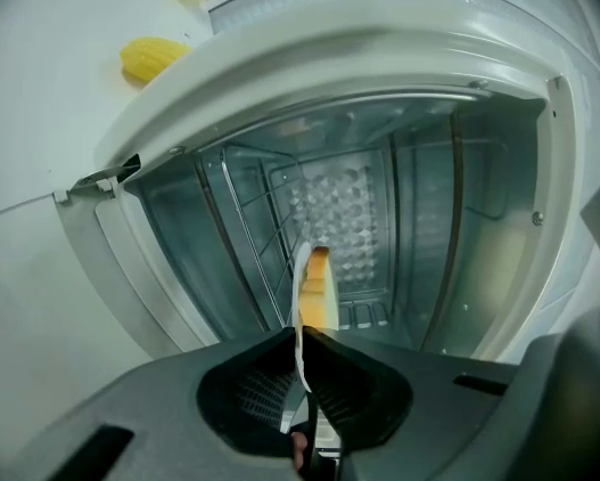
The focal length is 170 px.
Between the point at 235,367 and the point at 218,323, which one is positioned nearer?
the point at 235,367

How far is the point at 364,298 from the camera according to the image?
344mm

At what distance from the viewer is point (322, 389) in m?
0.08

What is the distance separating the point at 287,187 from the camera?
0.964 feet

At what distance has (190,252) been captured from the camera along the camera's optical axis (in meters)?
0.13

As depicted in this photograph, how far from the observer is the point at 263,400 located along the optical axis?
6.7 cm

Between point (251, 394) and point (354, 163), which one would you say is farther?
point (354, 163)

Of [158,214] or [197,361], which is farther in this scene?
[158,214]

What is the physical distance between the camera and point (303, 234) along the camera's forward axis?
32.9 centimetres

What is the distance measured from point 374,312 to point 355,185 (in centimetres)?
24.4

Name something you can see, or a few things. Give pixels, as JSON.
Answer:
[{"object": "white plate", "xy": [297, 277]}, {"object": "orange-yellow food", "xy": [318, 288]}]

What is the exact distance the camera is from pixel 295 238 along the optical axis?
1.088ft

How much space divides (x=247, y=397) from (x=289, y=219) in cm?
28.3

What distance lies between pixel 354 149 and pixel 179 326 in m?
0.32

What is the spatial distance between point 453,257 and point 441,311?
6.9cm

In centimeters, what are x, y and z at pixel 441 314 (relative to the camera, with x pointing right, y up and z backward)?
(14.7, -7.5, -14.3)

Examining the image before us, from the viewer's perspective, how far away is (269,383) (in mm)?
72

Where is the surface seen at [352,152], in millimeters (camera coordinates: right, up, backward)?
(84, 141, -253)
